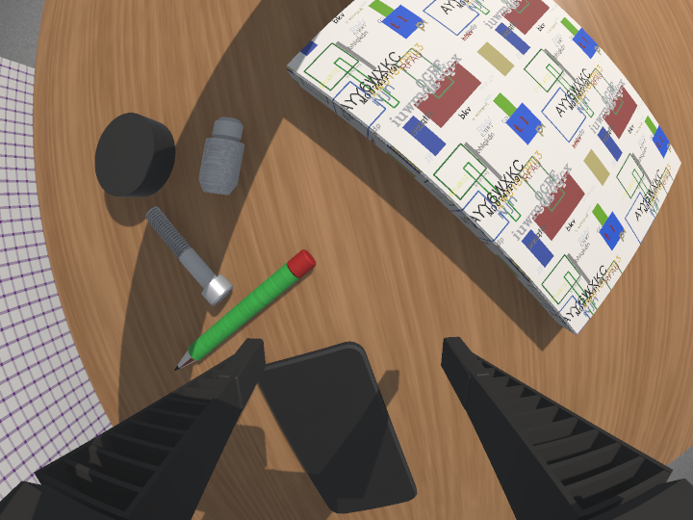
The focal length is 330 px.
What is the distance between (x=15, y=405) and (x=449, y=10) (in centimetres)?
73.2

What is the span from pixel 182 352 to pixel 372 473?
6.63 inches

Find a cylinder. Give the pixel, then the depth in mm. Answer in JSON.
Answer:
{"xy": [134, 156], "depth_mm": 168}

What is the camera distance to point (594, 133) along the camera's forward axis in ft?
0.494

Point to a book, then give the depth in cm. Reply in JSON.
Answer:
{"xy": [504, 132], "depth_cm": 15.5}

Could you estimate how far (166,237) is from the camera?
186mm

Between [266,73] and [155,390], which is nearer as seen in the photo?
[266,73]

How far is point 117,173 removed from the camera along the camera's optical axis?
170mm

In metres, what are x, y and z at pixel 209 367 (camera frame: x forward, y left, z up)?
(0.213, 0.099, -0.078)

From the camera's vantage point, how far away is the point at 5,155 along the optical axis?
35.0 cm

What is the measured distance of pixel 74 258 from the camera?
8.22 inches

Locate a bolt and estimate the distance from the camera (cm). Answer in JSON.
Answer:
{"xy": [190, 258], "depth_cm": 18.7}

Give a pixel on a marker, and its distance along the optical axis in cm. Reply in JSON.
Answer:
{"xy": [249, 306], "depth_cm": 19.1}

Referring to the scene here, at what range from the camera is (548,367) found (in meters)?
0.200

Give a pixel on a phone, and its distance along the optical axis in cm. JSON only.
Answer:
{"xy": [339, 428], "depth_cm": 20.5}

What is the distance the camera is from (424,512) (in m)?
0.226

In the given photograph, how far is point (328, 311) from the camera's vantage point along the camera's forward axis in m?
0.201

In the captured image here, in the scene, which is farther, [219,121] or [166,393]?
[166,393]

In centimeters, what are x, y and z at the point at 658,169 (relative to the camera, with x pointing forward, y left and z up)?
(14.9, -22.1, 6.4)

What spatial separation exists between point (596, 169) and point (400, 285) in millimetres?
146

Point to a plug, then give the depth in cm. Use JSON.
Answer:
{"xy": [222, 157], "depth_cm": 16.8}

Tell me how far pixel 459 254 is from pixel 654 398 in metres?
0.276
